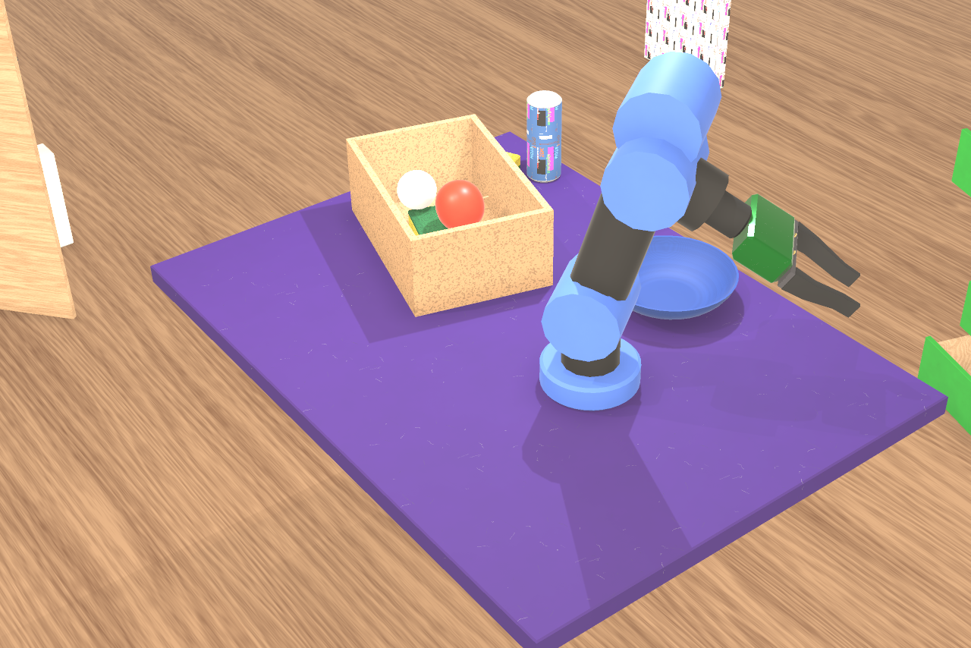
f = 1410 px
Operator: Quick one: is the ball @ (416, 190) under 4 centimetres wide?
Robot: no
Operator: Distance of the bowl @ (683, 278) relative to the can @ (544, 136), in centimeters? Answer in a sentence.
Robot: It comes to 34 centimetres.
